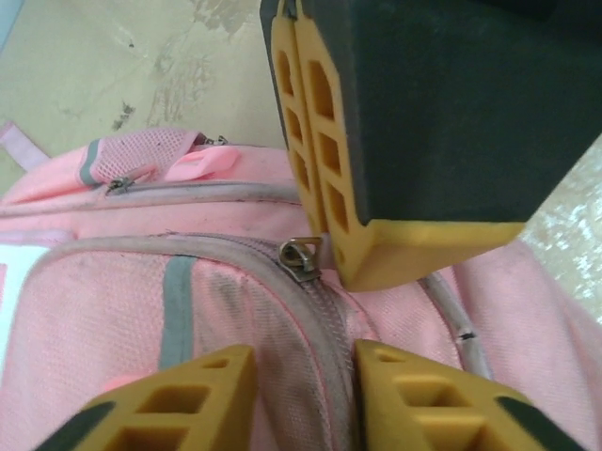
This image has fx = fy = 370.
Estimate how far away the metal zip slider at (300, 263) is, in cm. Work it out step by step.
Real size ≈ 1.1 cm
Endpoints: (300, 238), (300, 281)
Size in pixels = 281 − 238 = 43 px
Distance from the camera = focal length × real size ÷ size in pixels = 370 × 1.1 ÷ 43 = 9.5 cm
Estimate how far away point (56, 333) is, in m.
0.12
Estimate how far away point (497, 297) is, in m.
0.11
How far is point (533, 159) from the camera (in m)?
0.06
